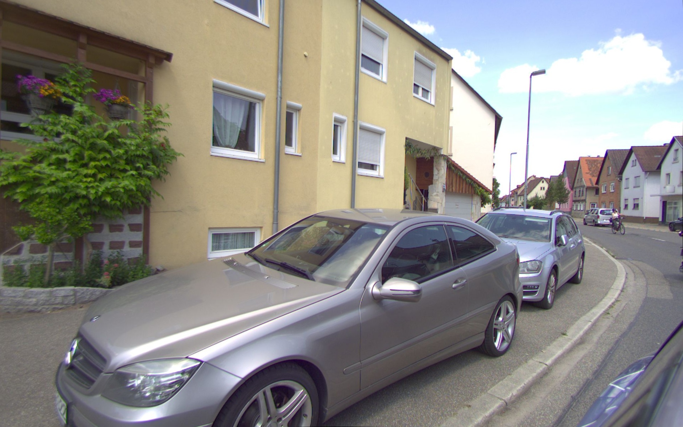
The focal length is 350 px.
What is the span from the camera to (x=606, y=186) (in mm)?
56553

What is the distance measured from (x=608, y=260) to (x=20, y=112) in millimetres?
14616

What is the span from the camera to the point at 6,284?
164 inches

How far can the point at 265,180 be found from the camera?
7465mm

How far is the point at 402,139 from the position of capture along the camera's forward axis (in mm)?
11211

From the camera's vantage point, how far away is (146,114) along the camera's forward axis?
5.24 meters

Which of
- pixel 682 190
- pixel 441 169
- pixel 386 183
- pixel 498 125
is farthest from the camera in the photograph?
pixel 682 190

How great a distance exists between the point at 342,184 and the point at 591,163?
252ft

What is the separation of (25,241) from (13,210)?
405 mm

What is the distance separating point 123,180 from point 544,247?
20.4 ft

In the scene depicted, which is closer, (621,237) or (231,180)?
(231,180)

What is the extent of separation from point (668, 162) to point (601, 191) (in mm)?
35602

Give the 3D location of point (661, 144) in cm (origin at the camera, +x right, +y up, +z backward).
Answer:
(4093, 787, -4449)

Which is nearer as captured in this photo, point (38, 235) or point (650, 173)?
point (38, 235)

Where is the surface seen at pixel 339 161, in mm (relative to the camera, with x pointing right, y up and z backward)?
(65, 1206, -9133)

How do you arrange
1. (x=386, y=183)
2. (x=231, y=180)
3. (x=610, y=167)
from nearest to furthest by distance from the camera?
1. (x=231, y=180)
2. (x=386, y=183)
3. (x=610, y=167)

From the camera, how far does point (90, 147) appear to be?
192 inches

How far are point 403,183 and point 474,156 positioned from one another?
1332cm

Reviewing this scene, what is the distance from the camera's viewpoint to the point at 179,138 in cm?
613

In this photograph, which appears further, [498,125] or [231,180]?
[498,125]

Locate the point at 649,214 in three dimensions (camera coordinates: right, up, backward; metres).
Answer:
(37.52, -0.55, -42.37)

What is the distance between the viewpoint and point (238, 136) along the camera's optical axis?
28.8ft

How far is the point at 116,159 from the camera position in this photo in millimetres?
4986
